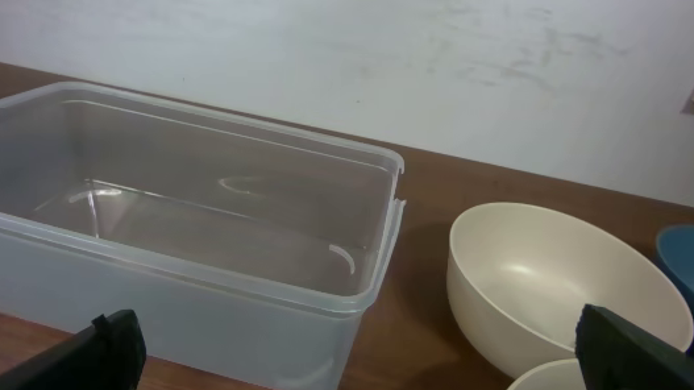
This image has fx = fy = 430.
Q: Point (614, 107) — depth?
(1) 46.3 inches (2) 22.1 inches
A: (2)
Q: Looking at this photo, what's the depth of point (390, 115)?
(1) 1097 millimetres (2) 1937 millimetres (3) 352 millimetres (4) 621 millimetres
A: (4)
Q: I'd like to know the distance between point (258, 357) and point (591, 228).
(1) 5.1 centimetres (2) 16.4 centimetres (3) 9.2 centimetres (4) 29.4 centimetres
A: (4)
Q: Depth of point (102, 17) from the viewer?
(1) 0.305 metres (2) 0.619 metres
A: (2)
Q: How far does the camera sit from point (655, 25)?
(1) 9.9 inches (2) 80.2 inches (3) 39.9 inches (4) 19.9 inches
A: (4)
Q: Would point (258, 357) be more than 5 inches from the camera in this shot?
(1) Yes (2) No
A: (1)
